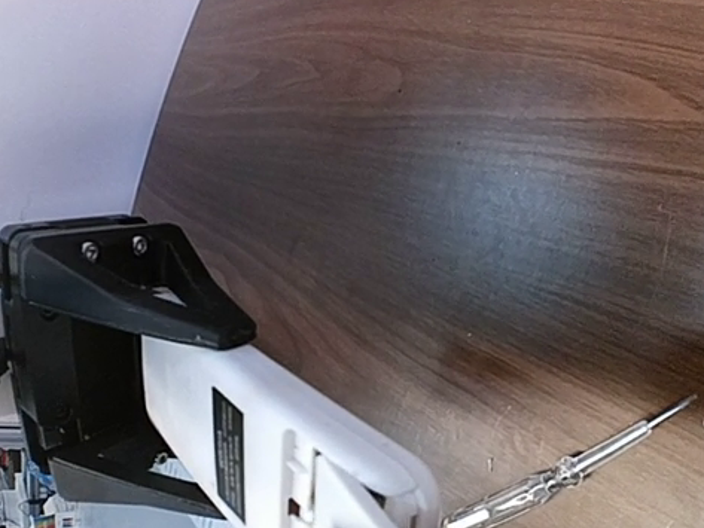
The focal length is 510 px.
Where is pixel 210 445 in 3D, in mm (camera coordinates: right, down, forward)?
(-41, 51, 133)

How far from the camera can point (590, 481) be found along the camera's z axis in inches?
7.09

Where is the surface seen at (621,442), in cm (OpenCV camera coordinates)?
(10.7, 7.1, 17.3)

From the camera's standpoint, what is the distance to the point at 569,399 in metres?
0.194

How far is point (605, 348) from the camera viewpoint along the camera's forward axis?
0.186m

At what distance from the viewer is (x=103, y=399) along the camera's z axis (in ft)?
0.587

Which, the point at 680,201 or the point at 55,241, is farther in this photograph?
the point at 680,201

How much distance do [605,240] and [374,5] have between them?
0.237 m

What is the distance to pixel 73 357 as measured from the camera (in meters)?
0.165

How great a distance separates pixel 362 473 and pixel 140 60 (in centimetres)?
67.1

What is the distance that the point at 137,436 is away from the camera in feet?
0.584

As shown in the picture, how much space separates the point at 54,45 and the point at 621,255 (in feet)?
2.187

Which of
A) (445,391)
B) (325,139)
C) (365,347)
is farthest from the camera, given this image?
(325,139)

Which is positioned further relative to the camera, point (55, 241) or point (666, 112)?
point (666, 112)

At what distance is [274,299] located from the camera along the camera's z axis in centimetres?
35.7

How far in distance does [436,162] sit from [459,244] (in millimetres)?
49

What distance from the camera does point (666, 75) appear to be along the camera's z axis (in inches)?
7.04

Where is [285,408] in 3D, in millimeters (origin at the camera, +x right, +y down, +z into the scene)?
(-15, 31, 106)

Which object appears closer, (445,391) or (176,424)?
(176,424)

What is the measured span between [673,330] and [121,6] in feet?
2.291

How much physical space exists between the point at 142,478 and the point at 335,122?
0.845 ft

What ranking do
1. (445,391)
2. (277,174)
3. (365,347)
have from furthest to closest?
(277,174) > (365,347) > (445,391)

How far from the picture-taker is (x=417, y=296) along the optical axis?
10.38 inches
